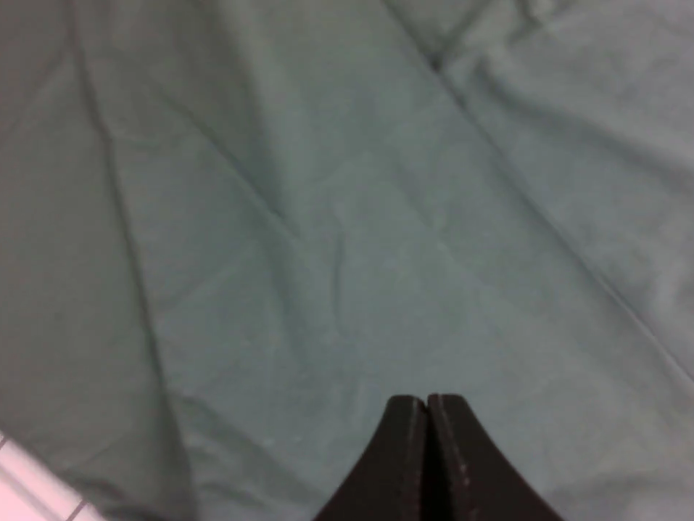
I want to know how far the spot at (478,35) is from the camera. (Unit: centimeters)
The spot at (478,35) sits about 34.2 centimeters away.
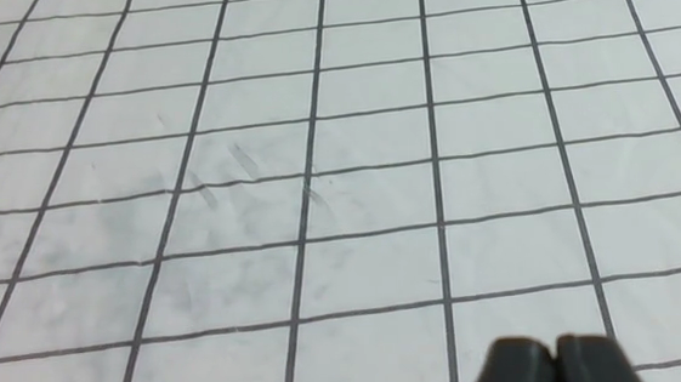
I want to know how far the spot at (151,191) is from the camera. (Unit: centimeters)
The spot at (151,191) sits about 43.7 centimeters away.
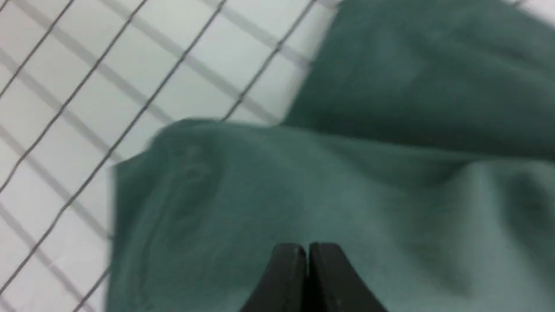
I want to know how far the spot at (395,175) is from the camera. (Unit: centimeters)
The spot at (395,175) sits about 28.7 centimeters away.
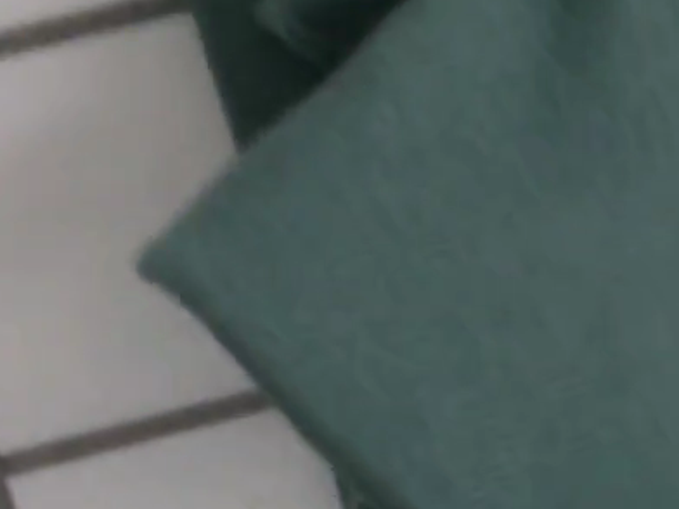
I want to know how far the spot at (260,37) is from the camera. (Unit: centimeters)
The spot at (260,37) sits about 16.3 centimeters away.
